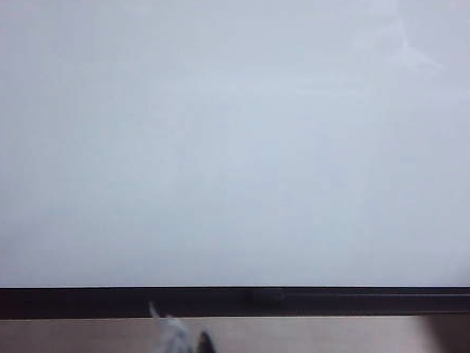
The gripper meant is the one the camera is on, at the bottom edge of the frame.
the whiteboard at (198,92) forward distance from tips along the tool axis = 11.4 in
